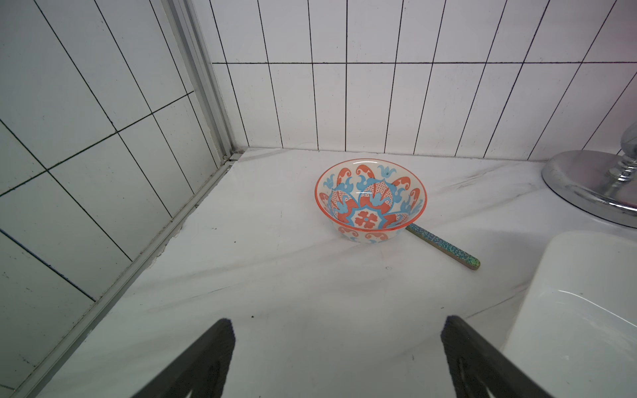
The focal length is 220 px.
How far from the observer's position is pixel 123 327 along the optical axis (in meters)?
0.20

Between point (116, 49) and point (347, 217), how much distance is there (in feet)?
1.13

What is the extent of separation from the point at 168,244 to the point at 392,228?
0.841 ft

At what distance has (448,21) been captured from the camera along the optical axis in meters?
0.31

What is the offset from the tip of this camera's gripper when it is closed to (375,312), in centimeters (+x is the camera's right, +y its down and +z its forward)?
(4.2, 4.4, 10.5)

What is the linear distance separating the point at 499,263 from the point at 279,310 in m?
0.23

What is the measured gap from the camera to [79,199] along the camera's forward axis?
0.837ft

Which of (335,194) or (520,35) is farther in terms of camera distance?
(520,35)

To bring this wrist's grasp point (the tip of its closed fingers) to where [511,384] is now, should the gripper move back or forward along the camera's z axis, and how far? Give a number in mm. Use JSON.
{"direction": "back", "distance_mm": 35}

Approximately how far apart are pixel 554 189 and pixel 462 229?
0.590 feet

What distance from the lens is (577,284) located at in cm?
20.2

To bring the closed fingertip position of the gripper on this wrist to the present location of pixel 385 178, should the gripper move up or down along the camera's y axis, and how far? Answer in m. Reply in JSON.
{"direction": "up", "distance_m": 0.075}

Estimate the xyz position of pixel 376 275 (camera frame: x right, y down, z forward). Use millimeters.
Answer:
(48, 72, 225)

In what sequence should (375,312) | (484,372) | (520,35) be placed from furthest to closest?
(520,35) → (375,312) → (484,372)

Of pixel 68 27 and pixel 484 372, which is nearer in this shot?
pixel 484 372

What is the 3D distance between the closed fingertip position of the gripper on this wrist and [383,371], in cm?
11.0

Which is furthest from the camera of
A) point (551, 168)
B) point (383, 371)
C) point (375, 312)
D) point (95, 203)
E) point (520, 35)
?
point (551, 168)

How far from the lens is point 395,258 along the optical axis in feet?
0.79

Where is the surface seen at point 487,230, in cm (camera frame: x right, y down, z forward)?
(18.8, 3.5, 26.5)

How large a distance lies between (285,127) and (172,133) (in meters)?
0.19

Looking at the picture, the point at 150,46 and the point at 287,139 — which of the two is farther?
the point at 287,139

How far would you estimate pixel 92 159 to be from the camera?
0.867ft

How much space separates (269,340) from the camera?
185 mm

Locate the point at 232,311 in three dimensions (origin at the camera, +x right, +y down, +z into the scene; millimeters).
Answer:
(-87, 96, 203)

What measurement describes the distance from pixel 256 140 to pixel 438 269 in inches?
15.63

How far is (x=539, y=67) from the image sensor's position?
32.2 centimetres

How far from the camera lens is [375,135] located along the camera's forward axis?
41.7 cm
